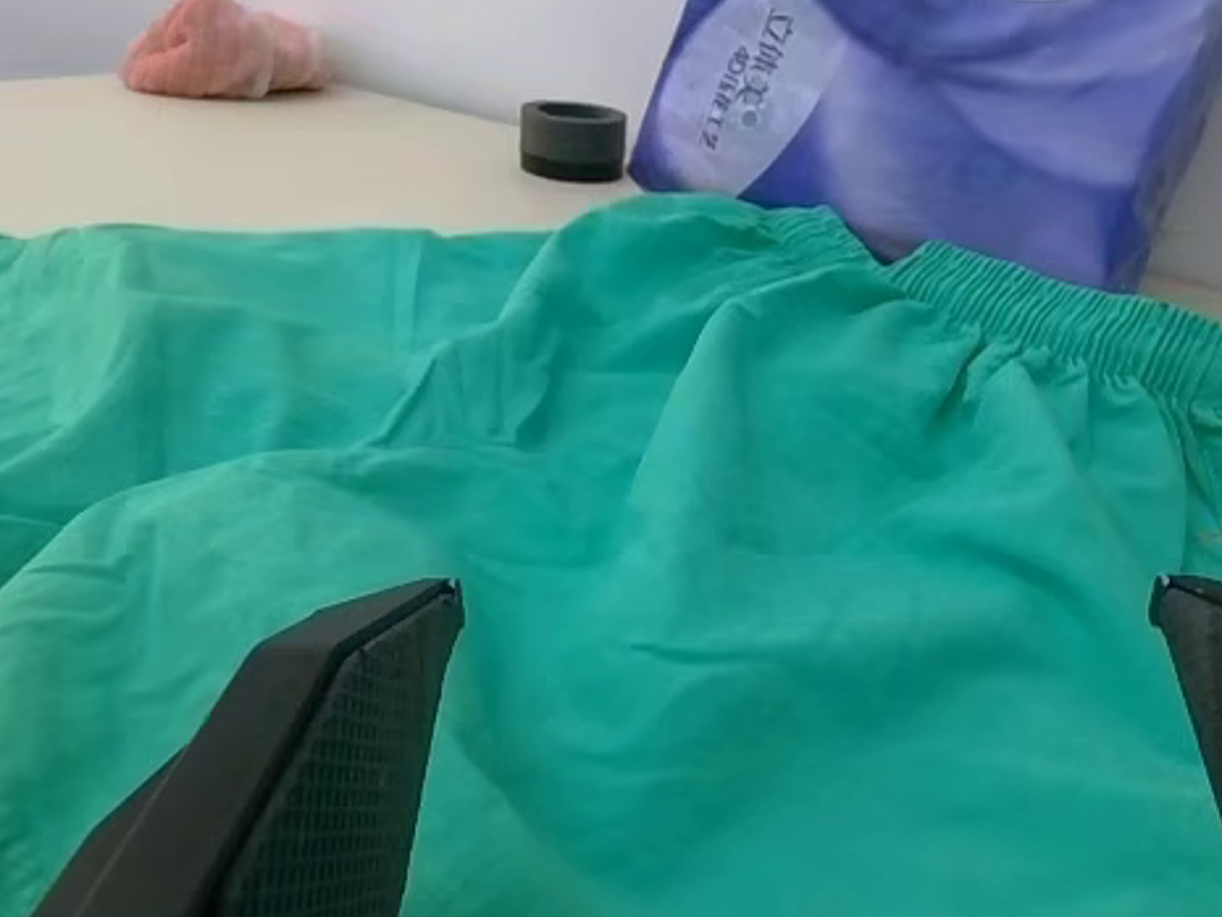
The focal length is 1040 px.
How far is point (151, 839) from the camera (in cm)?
6.2
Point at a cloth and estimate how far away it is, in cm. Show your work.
Location: (208, 45)
Endpoints: (141, 37), (320, 44)
Size in pixels = √((320 − 141)² + (44 − 37)²) = 179 px
True size ≈ 11.6 cm
Depth = focal length × true size ÷ size in pixels = 1040 × 11.6 ÷ 179 = 67.4 cm
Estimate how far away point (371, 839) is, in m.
0.080
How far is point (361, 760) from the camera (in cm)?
7.8
